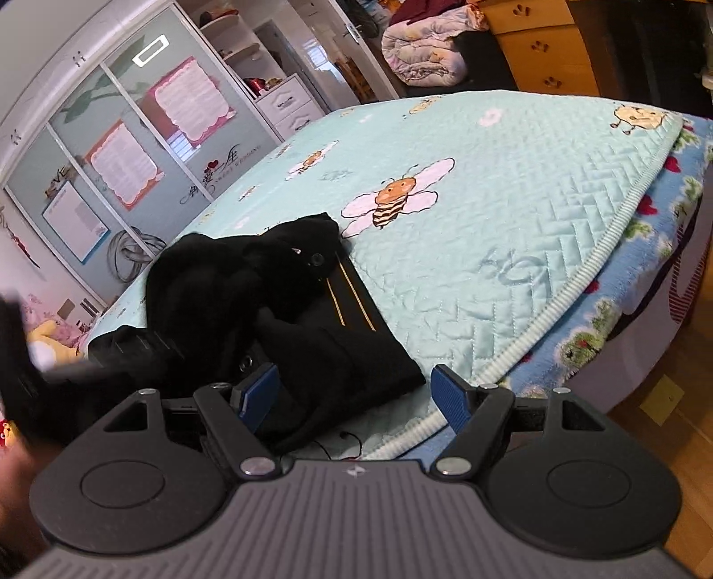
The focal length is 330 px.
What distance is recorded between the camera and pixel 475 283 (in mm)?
253

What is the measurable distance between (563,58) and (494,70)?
1.052ft

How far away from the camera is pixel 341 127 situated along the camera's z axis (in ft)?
3.319

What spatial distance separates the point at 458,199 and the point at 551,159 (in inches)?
4.71

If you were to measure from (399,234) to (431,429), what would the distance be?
0.757 feet

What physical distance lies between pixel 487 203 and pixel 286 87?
2307 mm

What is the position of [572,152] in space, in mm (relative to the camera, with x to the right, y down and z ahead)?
(234, -153, 282)

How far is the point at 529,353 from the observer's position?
0.196 m

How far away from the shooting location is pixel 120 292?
2.205 meters

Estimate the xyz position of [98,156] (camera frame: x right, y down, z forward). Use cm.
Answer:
(-191.9, -101.2, 173.0)

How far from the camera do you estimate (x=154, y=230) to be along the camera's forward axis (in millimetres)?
2151

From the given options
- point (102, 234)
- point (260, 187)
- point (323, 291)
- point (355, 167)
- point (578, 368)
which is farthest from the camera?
point (102, 234)

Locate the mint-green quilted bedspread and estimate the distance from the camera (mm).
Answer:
[513,214], 278 mm

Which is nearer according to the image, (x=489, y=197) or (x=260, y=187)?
(x=489, y=197)

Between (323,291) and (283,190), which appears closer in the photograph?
(323,291)

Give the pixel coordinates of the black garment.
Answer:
[250,285]

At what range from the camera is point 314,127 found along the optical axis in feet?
4.451

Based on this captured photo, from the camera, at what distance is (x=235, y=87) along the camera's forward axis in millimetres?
1903

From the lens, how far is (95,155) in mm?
1715
